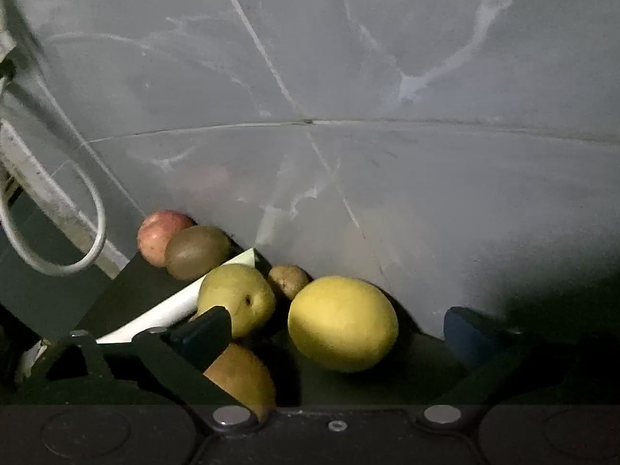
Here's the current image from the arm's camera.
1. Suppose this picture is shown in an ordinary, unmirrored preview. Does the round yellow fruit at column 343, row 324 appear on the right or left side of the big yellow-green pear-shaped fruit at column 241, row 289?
Right
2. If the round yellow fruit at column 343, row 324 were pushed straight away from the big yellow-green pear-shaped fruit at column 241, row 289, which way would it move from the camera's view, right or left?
Right
